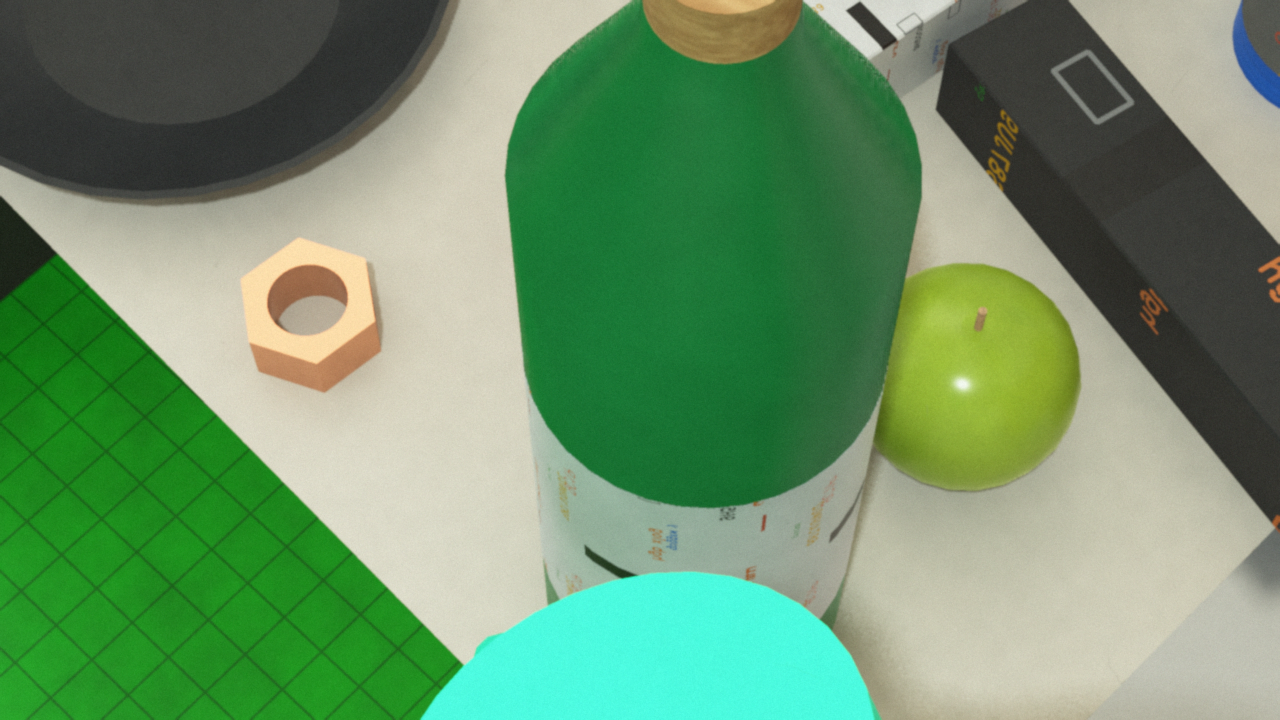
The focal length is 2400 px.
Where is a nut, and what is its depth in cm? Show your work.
Location: (294, 284)
Endpoints: (298, 238), (322, 391)
Size in the image = √((322 − 298)² + (391 − 238)²) = 155 px
Real size ≈ 4.8 cm
Depth = focal length × real size / size in the image = 2400 × 4.8 / 155 = 74.3 cm
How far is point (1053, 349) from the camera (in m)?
0.684
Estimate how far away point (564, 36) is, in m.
0.799
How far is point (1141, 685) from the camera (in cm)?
69.7
